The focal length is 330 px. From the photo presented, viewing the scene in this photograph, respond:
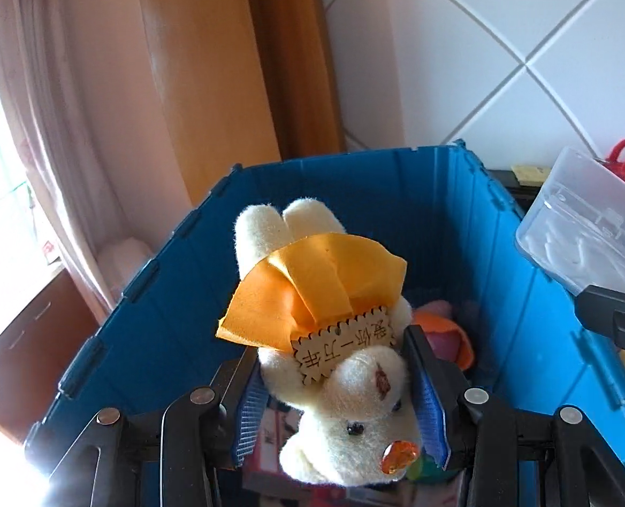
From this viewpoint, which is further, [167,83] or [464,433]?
[167,83]

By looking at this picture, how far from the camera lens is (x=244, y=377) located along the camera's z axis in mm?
89

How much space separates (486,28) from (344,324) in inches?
28.82

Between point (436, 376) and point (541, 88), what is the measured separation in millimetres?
759

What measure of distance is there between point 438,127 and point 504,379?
1.921 feet

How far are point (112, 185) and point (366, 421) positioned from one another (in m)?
1.441

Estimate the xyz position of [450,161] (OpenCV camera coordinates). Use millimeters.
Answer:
(230, -156, 504)

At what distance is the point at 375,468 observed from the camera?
0.272 ft

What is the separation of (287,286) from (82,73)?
142.9cm

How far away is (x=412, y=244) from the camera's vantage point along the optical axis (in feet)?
1.985

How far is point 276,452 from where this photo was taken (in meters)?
0.338

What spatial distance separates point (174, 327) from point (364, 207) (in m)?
0.384

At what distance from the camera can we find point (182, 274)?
1.213 feet

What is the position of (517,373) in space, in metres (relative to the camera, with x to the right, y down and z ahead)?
(0.190, 0.115, 0.252)

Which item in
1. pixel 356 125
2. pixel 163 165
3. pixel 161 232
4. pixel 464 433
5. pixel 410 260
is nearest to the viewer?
pixel 464 433

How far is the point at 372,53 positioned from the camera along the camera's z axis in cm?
62.9

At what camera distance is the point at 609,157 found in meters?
0.489

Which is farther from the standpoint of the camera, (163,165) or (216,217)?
(163,165)

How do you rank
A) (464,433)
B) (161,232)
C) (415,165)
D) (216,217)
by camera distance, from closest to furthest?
(464,433), (216,217), (415,165), (161,232)

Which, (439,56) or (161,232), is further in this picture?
(161,232)

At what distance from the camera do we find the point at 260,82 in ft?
1.968

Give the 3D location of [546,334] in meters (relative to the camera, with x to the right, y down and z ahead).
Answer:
(0.179, 0.065, 0.203)

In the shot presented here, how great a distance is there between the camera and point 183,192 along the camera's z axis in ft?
3.567
